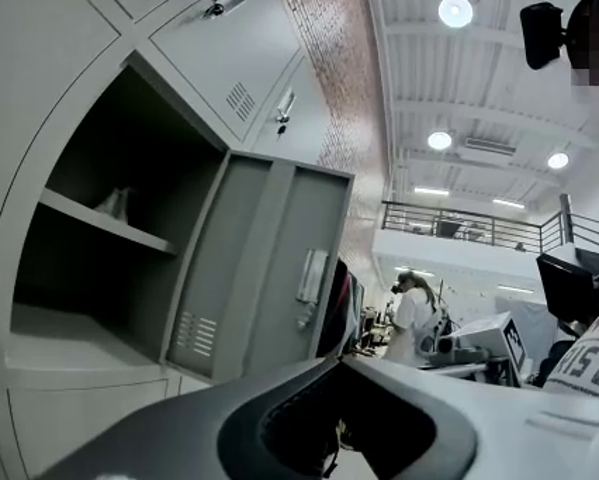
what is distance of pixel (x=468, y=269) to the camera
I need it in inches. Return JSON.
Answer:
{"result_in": 155.5}
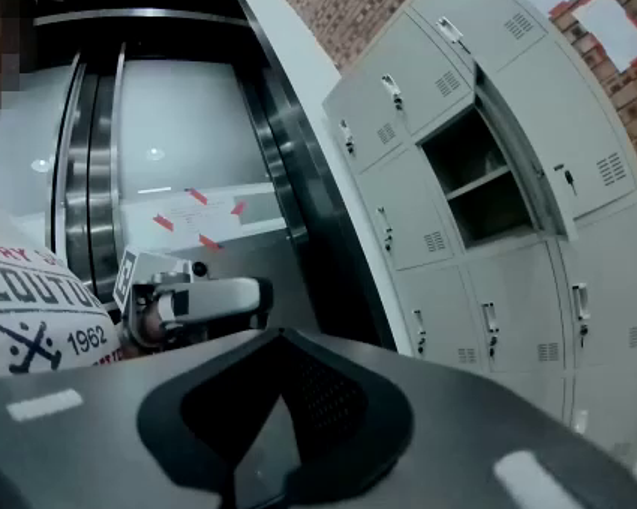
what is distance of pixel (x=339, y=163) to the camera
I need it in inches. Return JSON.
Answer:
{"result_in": 39.9}
